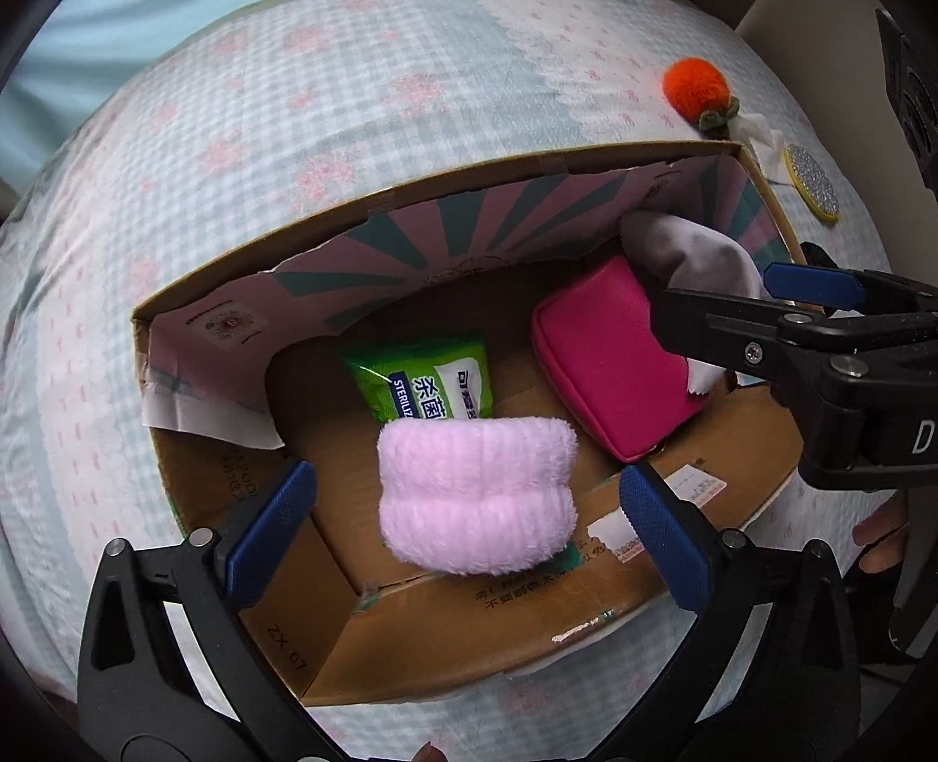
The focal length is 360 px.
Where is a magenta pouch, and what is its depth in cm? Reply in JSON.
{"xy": [610, 363], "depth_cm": 17.0}
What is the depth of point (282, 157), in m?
0.212
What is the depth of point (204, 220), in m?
0.202
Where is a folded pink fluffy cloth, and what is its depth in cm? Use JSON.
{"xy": [475, 493], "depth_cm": 10.5}
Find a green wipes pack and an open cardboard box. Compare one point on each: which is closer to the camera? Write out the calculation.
Green wipes pack: pixel (422, 381), depth ~ 15.8 cm
Open cardboard box: pixel (446, 622), depth ~ 12.5 cm
Compare the depths: 12.5 < 15.8
Closer: open cardboard box
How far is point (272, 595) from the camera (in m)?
0.110
